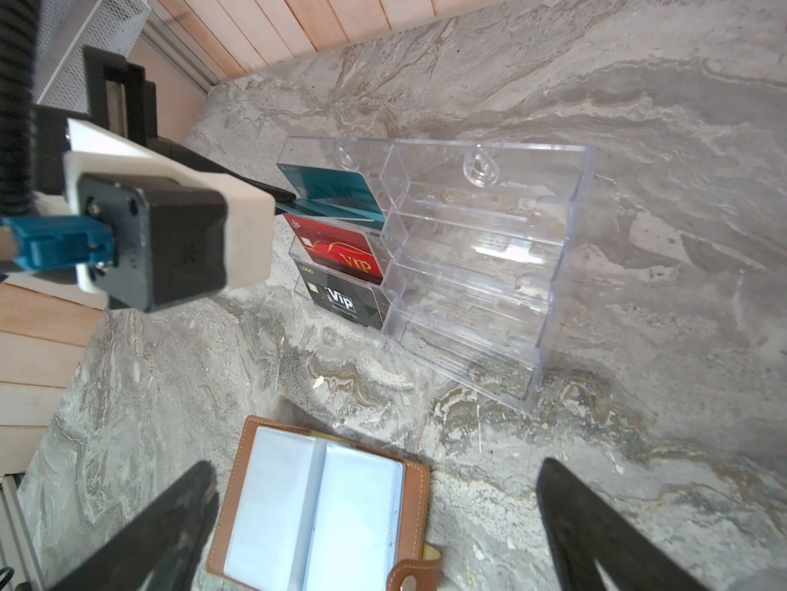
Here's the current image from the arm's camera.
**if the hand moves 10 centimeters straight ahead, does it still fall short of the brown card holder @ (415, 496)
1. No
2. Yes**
1

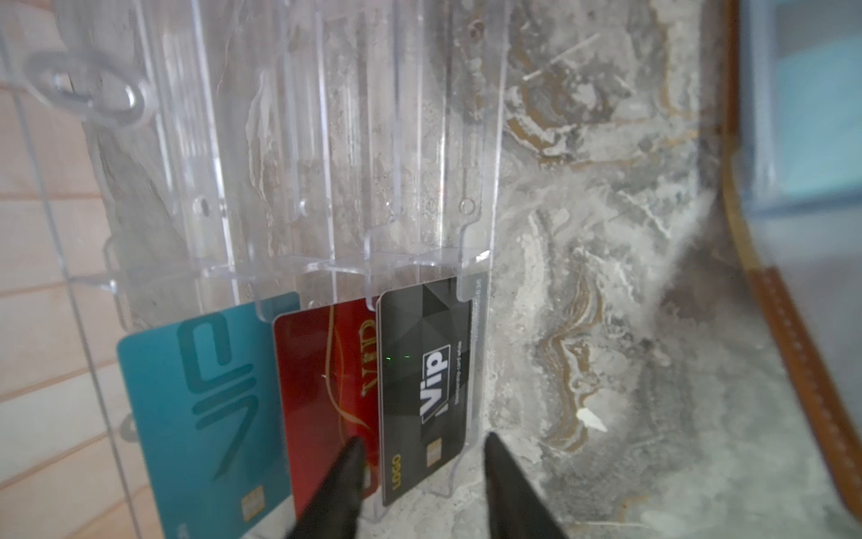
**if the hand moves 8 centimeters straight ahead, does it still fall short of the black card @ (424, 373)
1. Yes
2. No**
2

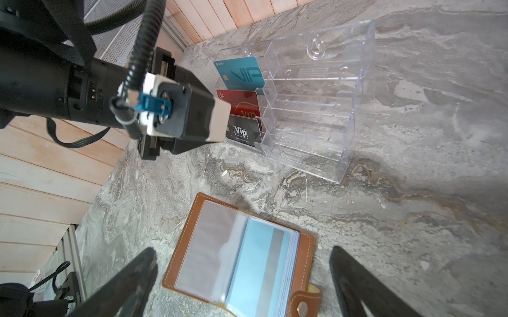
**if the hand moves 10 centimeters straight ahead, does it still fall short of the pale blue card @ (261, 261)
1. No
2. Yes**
1

